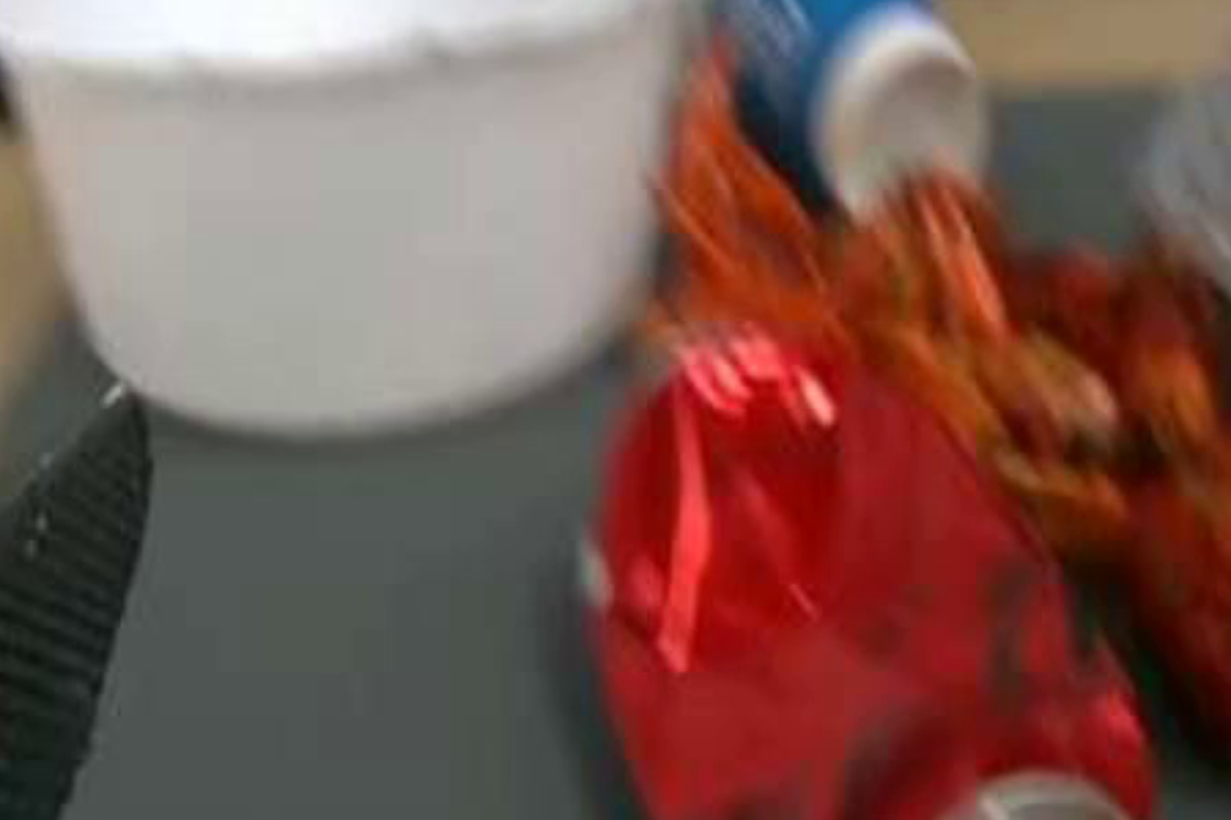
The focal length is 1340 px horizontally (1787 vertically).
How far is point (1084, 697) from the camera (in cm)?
21.0
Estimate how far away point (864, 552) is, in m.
0.261
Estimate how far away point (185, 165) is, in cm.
33.9
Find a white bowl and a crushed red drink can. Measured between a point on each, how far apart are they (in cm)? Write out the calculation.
White bowl: at (330, 94), depth: about 32.7 cm
Crushed red drink can: at (870, 697), depth: about 23.6 cm
Difference in the image plane: about 14.3 cm
Depth difference = 32.7 - 23.6 = 9.1 cm
Distance = sqrt(difference in the image plane^2 + depth difference^2) = sqrt(14.3^2 + 9.1^2) = 16.9 cm
